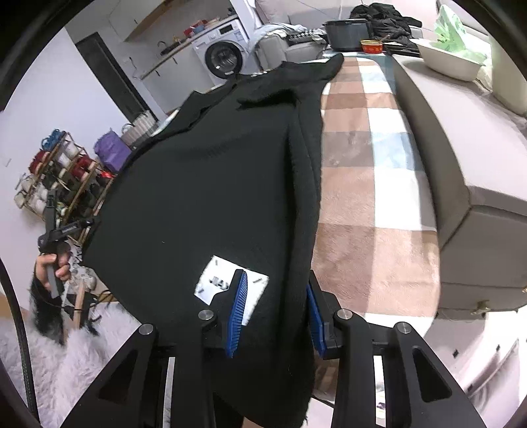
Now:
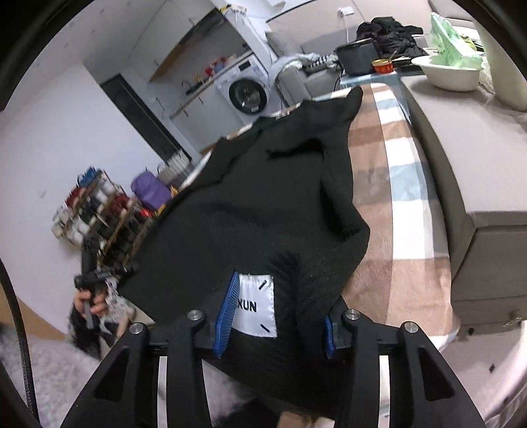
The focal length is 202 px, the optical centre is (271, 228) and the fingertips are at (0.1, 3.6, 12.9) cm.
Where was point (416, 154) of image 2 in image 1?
[402, 125]
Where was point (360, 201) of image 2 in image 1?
[339, 162]
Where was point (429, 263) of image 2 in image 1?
[415, 236]
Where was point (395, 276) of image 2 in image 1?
[378, 246]
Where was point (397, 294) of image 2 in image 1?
[380, 266]
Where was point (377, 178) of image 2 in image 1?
[358, 142]
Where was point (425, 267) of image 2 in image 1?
[411, 239]
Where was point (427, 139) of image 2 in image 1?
[416, 114]
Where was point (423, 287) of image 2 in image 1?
[409, 261]
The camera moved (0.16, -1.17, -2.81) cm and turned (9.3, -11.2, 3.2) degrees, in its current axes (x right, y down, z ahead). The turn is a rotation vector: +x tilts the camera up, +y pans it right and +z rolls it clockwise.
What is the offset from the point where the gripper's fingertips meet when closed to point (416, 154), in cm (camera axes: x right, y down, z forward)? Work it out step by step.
Same point in image 1: (402, 125)
Lens distortion: too large to triangulate
Depth by eye ≈ 20.1 cm
Right of the camera ≈ 19.1 cm
Down from the camera ≈ -9.6 cm
Offset = (right, down, depth) - fingertips = (19.1, -9.6, 20.1) - (0.1, 3.6, 12.9) = (19.0, -13.2, 7.2) cm
Would closing now pinch that exact spot? no
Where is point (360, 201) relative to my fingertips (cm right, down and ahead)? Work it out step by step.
Same point in image 1: (339, 162)
Lens distortion: too large to triangulate
Depth by eye ≈ 21.0 cm
Right of the camera ≈ 10.1 cm
Down from the camera ≈ -3.0 cm
Offset = (right, down, depth) - fingertips = (10.1, -3.0, 21.0) - (0.1, 3.6, 12.9) = (10.0, -6.6, 8.1) cm
Would closing now pinch that exact spot? no
